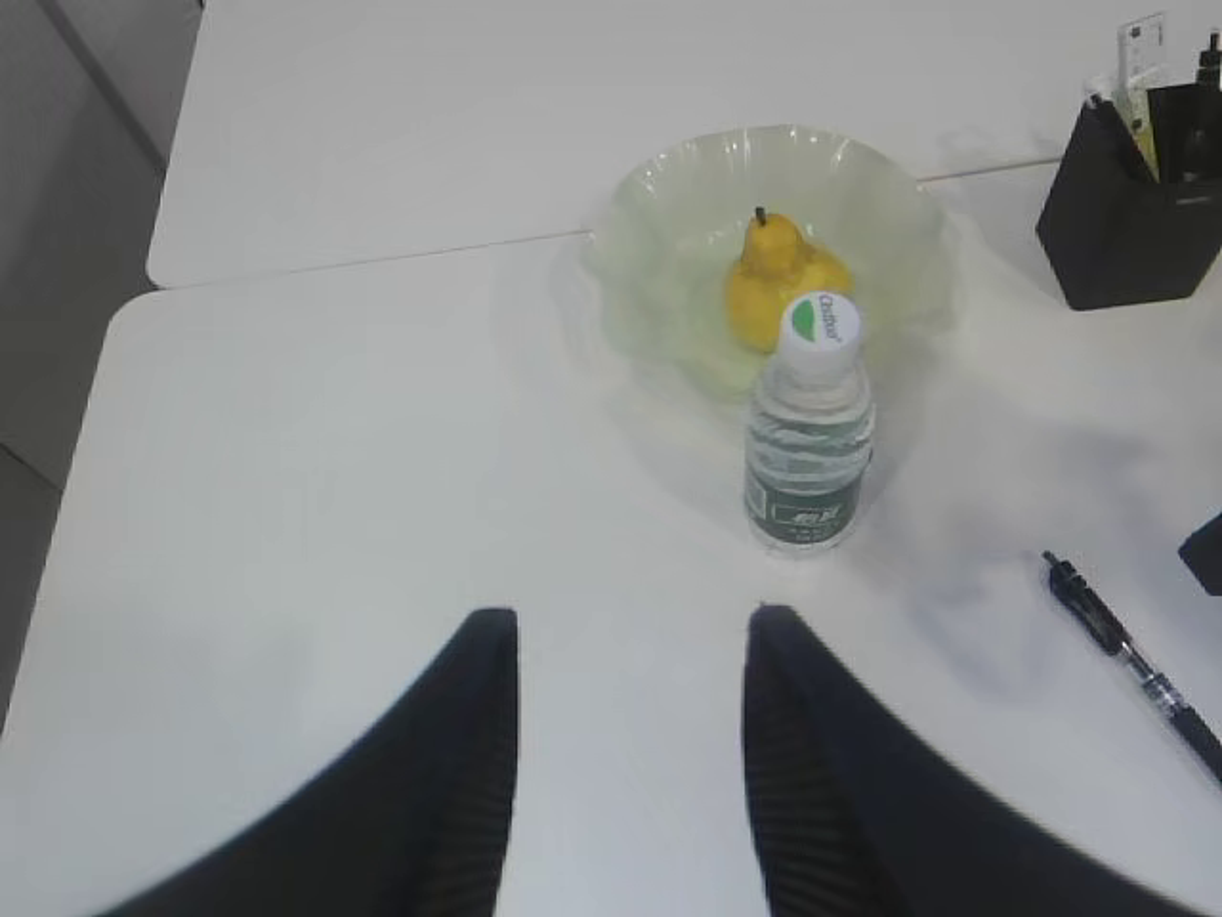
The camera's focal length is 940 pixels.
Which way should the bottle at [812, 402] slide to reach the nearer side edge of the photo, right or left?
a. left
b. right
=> b
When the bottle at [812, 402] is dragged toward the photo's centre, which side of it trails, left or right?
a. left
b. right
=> b
